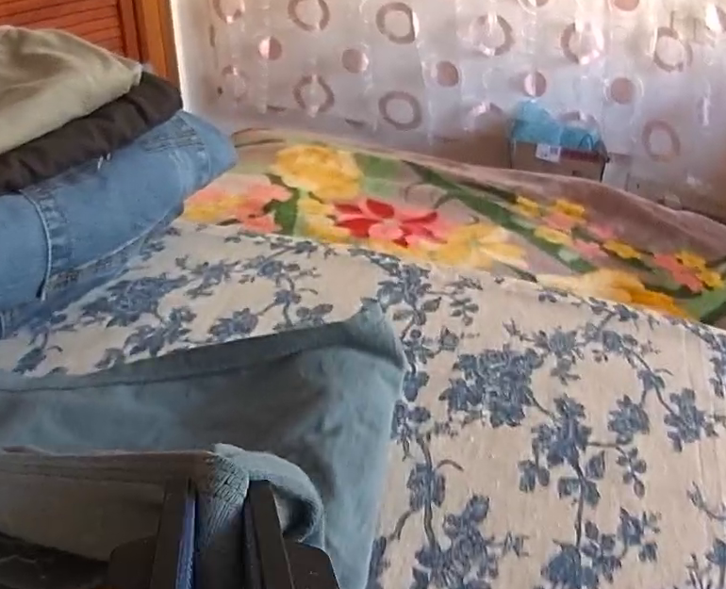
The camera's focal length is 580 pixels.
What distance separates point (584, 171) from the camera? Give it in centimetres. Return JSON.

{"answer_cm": 169.8}

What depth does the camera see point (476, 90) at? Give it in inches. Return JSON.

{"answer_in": 74.8}

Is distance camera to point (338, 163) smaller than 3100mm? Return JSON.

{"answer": true}

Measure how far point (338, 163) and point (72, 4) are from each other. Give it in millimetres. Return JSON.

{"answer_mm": 666}

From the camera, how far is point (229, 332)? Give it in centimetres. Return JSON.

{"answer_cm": 32.3}

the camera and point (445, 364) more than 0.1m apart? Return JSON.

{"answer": true}

